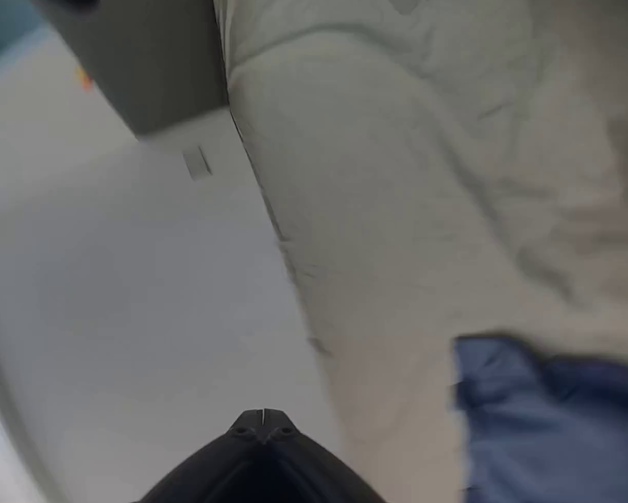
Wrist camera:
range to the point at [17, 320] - 95.6cm.
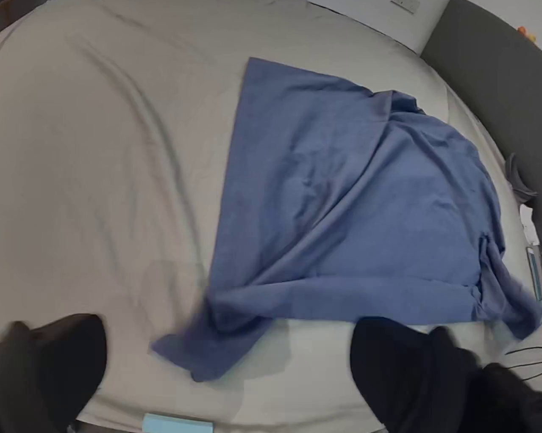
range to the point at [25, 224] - 14.8cm.
